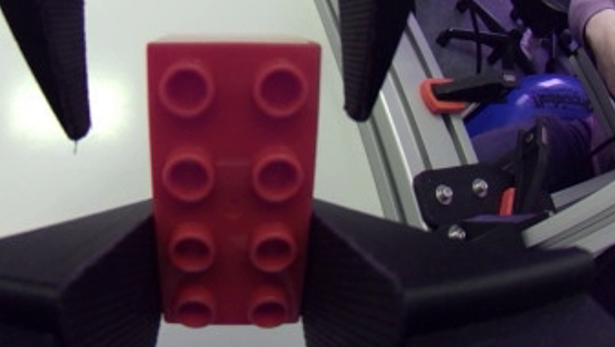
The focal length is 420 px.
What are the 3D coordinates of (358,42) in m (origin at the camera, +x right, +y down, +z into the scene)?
(0.012, -0.029, 0.089)

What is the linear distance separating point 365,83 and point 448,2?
2053 mm

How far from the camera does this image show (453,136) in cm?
31.7

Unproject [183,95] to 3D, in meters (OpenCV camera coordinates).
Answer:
(-0.023, -0.014, 0.072)

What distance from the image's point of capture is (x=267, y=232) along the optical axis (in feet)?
0.271

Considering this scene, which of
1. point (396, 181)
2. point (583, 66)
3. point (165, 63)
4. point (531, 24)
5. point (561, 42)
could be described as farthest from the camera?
point (561, 42)

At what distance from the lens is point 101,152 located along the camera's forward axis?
0.782 feet

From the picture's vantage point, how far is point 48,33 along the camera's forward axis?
0.222ft

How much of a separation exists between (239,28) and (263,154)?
0.905 ft

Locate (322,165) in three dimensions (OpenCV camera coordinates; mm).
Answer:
(11, -6, 302)

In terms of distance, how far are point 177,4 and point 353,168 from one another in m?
0.194

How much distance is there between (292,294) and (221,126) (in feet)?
0.139

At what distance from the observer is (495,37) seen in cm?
162.1

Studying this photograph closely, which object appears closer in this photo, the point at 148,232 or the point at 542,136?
the point at 148,232

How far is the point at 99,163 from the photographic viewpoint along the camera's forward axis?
236mm

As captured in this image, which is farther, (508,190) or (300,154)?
(508,190)

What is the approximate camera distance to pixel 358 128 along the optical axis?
32.9 centimetres

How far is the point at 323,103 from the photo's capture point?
1.068ft

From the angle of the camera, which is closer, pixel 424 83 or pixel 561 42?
pixel 424 83

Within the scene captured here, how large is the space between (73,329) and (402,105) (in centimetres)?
29.5

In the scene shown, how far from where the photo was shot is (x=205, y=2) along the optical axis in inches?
12.63

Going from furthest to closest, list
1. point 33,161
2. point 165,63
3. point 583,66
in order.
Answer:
point 583,66
point 33,161
point 165,63
